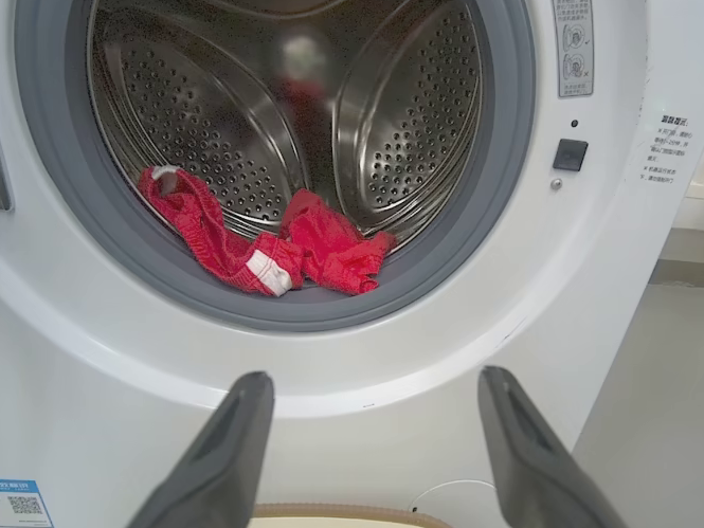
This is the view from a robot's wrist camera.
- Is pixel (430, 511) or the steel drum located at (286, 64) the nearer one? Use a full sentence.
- Comparing pixel (430, 511) with the steel drum located at (286, 64), the nearer to the camera is pixel (430, 511).
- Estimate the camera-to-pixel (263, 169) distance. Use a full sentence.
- Looking through the camera, pixel (263, 169) is about 29.5 in away.
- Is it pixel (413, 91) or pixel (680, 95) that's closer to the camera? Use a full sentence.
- Between pixel (413, 91) and pixel (680, 95), the one that comes first in depth is pixel (680, 95).
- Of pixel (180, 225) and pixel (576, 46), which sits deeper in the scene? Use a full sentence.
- Measured from the camera, the farther of pixel (180, 225) and pixel (576, 46) is pixel (180, 225).
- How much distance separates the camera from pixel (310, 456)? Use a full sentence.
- Relative to the camera, pixel (310, 456) sits at a depth of 18.7 in.
